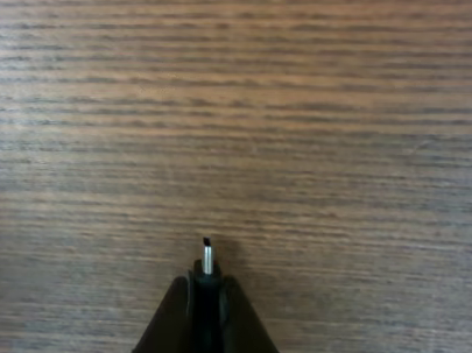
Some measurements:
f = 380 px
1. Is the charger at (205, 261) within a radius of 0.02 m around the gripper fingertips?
Yep.
